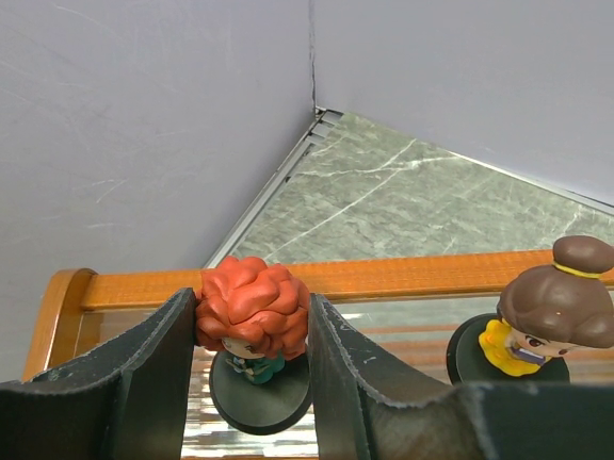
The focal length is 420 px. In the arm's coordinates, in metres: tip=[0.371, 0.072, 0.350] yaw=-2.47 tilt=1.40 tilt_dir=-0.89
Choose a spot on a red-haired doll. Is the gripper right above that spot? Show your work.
Red-haired doll: at (253, 314)
Going straight down, the gripper lands at: (254, 301)
Gap right in the picture ≈ 0.002 m
Gap up in the picture ≈ -0.010 m
Picture right, in the arm's axes = (cos(yaw), sin(yaw)) = (cos(-2.47), sin(-2.47)) = (-0.783, -0.622)
Picture up, in the arm's axes = (-sin(yaw), cos(yaw)) = (0.622, -0.783)
Move = gap right × picture right + gap up × picture up = 0.002 × (-0.783, -0.622) + (-0.010) × (0.622, -0.783) = (-0.008, 0.007) m
New position = tip + move = (0.371, 0.072) + (-0.008, 0.007) = (0.363, 0.079) m
Length of the move = √((-0.008)² + 0.007²) = 0.011 m
Lined up (within 0.02 m)? 0.011 < 0.02, so yes
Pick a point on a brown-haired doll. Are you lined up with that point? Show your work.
Brown-haired doll: at (555, 314)
Going straight down, the gripper lands at: (254, 301)
Gap right in the picture ≈ 0.095 m
Gap up in the picture ≈ -0.011 m
Picture right, in the arm's axes = (cos(yaw), sin(yaw)) = (cos(-2.47), sin(-2.47)) = (-0.783, -0.622)
Picture up, in the arm's axes = (-sin(yaw), cos(yaw)) = (0.622, -0.783)
Move = gap right × picture right + gap up × picture up = 0.095 × (-0.783, -0.622) + (-0.011) × (0.622, -0.783) = (-0.081, -0.050) m
New position = tip + move = (0.371, 0.072) + (-0.081, -0.050) = (0.290, 0.022) m
Length of the move = √((-0.081)² + (-0.050)²) = 0.095 m
Lined up (within 0.02 m)? 0.095 ≥ 0.02, so no
